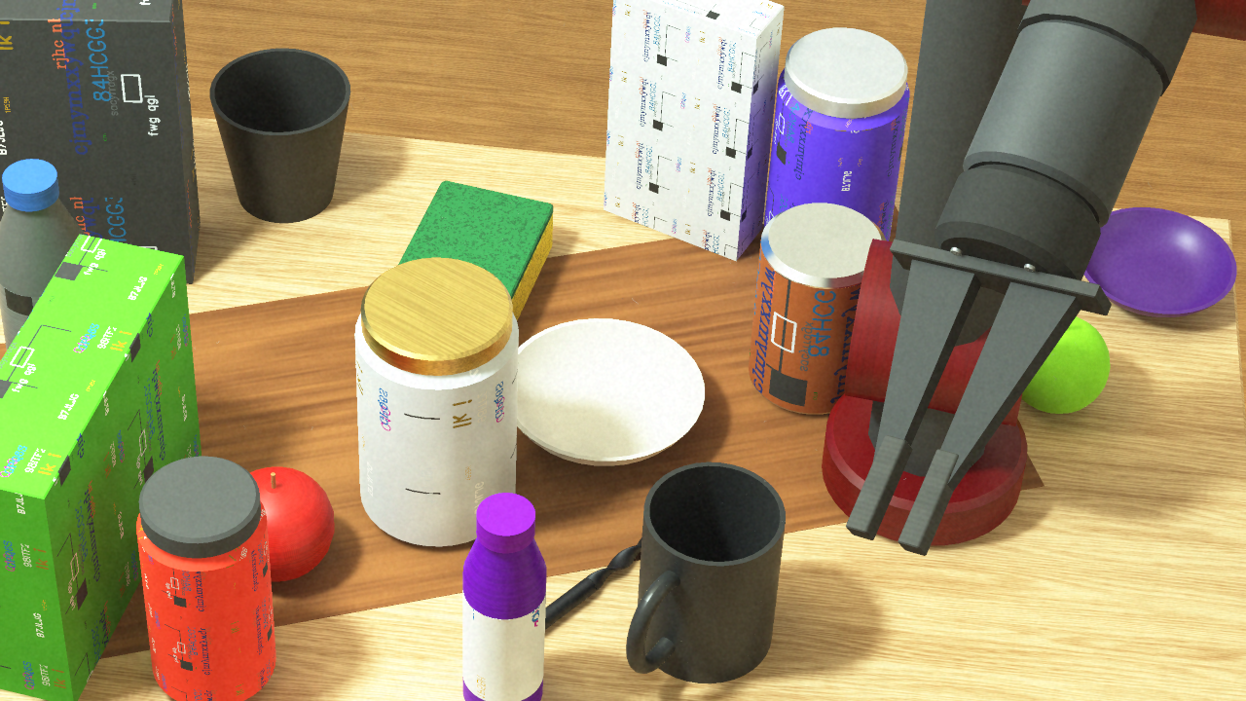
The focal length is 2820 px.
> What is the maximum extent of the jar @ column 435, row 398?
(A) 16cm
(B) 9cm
A
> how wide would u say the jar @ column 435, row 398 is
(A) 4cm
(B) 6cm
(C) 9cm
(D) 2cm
C
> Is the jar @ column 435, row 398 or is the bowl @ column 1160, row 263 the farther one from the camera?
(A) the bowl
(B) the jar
A
